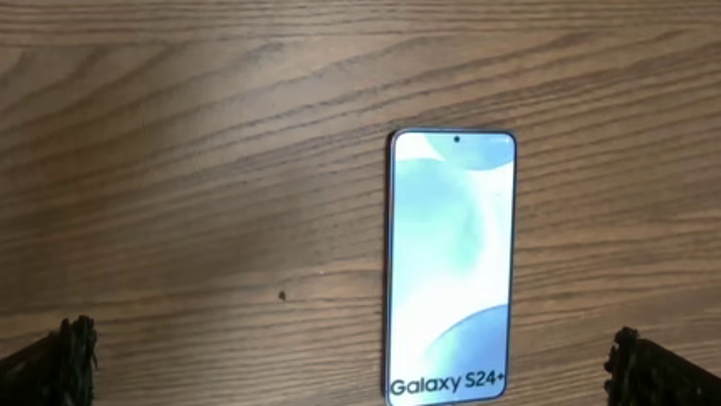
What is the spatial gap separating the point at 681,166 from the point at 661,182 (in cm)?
1.8

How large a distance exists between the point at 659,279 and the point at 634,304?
0.080 ft

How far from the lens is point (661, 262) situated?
0.359m

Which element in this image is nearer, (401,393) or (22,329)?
(22,329)

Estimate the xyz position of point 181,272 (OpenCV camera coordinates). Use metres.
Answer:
(-0.091, 0.035, 0.279)

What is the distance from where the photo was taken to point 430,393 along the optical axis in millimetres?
317

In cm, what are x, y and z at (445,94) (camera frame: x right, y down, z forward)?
(4.7, -6.1, 30.4)

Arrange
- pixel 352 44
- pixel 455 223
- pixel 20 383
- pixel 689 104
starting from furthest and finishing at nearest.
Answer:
pixel 689 104 → pixel 455 223 → pixel 352 44 → pixel 20 383

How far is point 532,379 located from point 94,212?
270 mm

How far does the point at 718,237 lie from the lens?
0.369m

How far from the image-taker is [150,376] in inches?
11.11

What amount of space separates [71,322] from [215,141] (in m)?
0.111

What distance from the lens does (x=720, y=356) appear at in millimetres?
383

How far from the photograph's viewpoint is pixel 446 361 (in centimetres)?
31.7

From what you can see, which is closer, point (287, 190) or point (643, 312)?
point (287, 190)

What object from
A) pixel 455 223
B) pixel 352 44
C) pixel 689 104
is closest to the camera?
pixel 352 44

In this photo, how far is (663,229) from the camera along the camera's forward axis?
0.356 m

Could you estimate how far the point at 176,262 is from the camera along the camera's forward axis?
27.8 cm

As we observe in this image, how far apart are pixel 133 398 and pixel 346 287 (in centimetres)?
12.2

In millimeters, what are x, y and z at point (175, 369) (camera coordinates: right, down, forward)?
(-96, 86, 285)

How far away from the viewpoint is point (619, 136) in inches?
13.30

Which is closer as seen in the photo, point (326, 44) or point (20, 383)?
point (20, 383)

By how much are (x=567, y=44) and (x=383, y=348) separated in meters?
0.208
